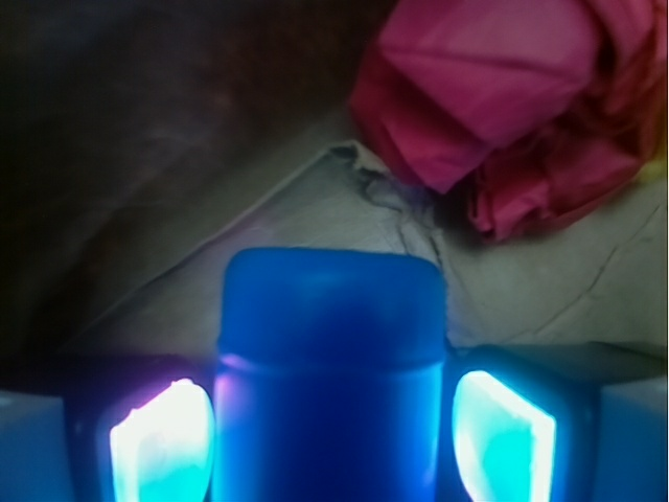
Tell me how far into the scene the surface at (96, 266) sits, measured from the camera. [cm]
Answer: 7.3 centimetres.
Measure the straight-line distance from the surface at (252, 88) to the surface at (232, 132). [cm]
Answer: That's roughly 1.0 centimetres.
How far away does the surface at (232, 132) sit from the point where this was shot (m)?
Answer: The camera is 0.073 metres from the surface at (232, 132).
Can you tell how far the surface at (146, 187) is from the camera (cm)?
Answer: It's about 7.2 centimetres away.
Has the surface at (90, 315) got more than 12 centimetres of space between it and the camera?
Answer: no
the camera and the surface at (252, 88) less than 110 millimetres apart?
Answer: yes
